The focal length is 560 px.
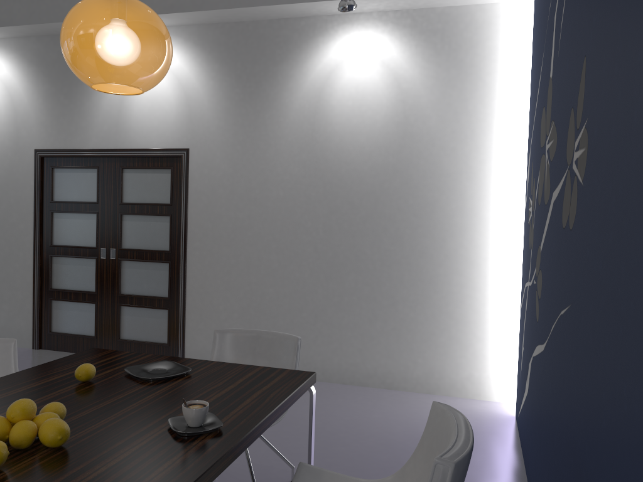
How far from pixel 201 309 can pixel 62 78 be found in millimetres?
2724

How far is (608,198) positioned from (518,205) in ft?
10.2

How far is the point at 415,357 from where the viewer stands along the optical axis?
4.69m

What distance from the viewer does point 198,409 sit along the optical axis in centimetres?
168

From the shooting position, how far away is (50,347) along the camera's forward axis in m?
5.73

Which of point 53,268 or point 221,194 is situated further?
point 53,268

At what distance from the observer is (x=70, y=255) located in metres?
5.63

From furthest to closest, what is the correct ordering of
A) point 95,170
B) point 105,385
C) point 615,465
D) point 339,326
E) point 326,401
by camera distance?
point 95,170
point 339,326
point 326,401
point 105,385
point 615,465

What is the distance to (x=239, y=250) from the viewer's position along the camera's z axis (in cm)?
510

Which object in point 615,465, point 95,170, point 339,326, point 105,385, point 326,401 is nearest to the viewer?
point 615,465

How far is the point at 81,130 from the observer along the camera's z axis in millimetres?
5527

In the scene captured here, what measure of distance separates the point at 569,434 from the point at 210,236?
3.86 m

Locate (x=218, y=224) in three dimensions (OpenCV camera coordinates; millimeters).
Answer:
(-956, -154, 5152)

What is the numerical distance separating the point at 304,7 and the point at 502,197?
227 cm

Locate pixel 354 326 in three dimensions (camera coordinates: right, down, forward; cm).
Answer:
(29, 74, 483)

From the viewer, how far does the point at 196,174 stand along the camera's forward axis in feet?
17.0

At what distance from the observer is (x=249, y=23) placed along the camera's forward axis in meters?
5.01

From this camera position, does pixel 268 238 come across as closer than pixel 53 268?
Yes

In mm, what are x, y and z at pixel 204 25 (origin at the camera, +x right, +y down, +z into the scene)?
(-1079, -1988, 5133)

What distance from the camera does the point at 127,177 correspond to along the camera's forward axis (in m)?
5.44

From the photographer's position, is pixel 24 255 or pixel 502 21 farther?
pixel 24 255

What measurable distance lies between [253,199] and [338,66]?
1383mm

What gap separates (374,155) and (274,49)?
1.33 metres
